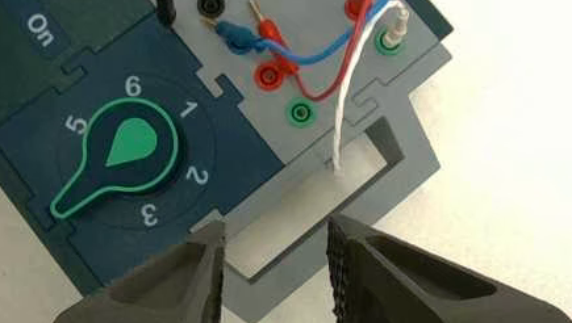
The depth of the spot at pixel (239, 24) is 27 cm.
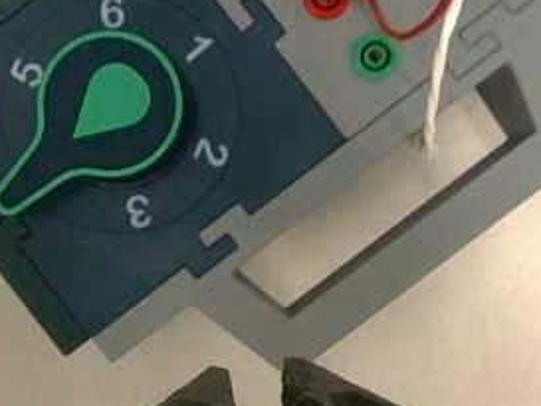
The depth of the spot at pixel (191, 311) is 34 cm.
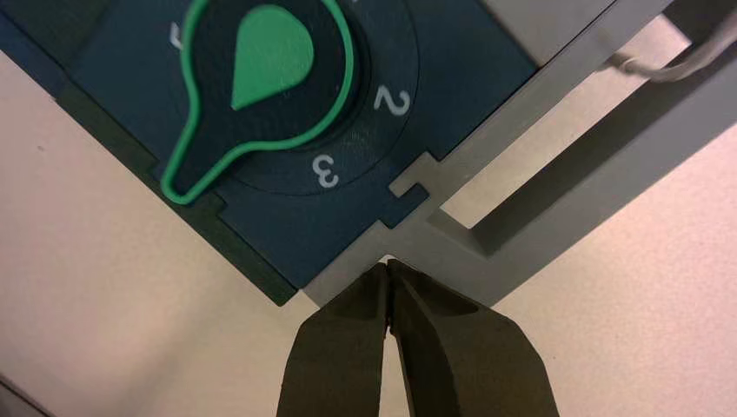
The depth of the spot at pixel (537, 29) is 10 cm.
